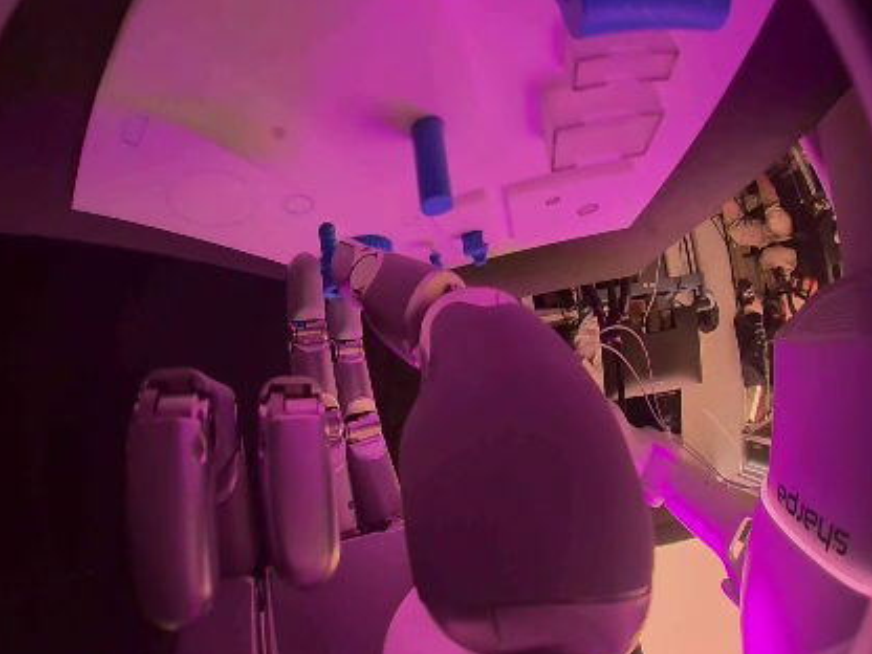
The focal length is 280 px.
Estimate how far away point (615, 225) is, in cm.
28.6
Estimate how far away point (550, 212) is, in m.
0.24
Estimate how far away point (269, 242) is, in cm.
23.1
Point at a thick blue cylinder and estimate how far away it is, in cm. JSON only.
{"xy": [428, 133], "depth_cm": 12.2}
